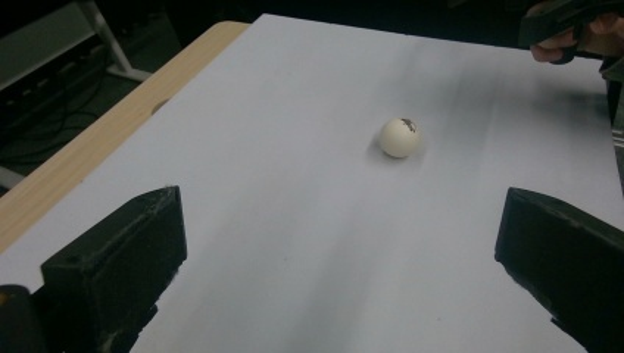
### Camera distance of the ball? (in centimetres) Just the number. If it isn't there, say "N/A".
31

### Depth estimate for the spot at pixel column 100, row 58, please. (in centimetres) Just the number.
188

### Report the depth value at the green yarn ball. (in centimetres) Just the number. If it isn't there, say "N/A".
N/A

